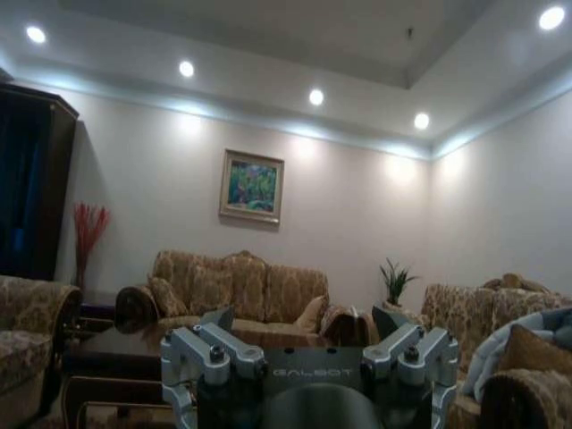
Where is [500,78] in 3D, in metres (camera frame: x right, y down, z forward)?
(2.106, -1.050, 2.826)

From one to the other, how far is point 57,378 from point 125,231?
1.630 metres

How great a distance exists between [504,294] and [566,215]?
2.901 ft

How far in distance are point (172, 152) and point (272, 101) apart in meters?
1.343

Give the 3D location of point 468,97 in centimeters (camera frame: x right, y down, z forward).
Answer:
(200.7, -101.1, 316.6)

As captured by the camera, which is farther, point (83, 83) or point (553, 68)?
point (83, 83)

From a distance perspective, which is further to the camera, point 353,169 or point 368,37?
point 353,169

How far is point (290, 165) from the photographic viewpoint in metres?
3.823

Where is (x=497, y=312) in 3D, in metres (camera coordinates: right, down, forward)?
(1.486, 0.496, 2.019)

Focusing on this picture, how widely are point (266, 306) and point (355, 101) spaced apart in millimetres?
2108

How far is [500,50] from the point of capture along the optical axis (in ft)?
8.267

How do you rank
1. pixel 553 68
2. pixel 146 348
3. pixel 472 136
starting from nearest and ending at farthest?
1. pixel 146 348
2. pixel 553 68
3. pixel 472 136

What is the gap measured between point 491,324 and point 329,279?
1962mm

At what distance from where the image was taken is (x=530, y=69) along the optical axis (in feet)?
8.740

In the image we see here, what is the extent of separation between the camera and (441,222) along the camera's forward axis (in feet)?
12.340

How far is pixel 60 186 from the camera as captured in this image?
10.494 ft

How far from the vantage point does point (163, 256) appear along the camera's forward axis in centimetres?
318.9

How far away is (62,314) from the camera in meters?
1.997

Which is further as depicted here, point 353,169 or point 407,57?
point 353,169

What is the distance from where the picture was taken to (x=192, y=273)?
3171mm

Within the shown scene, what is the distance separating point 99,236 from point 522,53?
4485 mm

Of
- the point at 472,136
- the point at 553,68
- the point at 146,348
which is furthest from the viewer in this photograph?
the point at 472,136

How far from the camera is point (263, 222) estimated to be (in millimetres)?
3704
